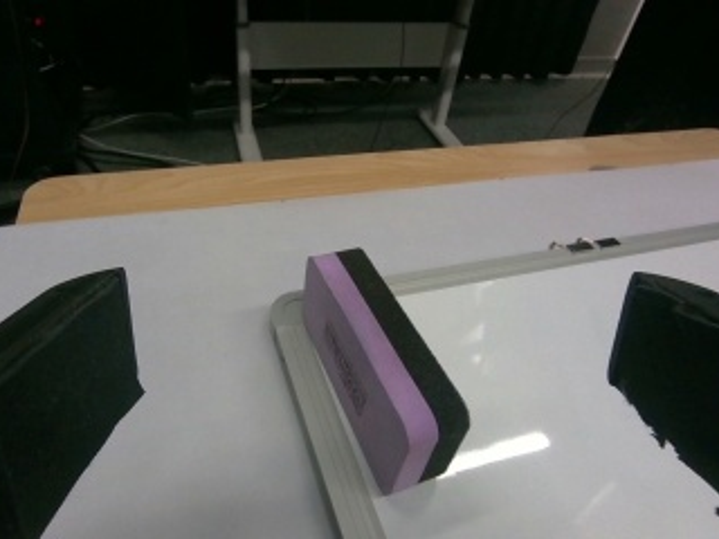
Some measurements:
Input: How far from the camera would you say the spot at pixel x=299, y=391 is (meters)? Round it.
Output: Somewhere near 0.24 meters.
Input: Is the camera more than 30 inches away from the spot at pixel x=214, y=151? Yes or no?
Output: yes
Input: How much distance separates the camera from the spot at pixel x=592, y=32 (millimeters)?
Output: About 2545 millimeters from the camera.
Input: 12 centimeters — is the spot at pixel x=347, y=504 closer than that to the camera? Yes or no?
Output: no
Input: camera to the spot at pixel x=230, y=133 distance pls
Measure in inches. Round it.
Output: The depth is 70 inches.
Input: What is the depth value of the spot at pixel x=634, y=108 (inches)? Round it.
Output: Close to 53 inches.
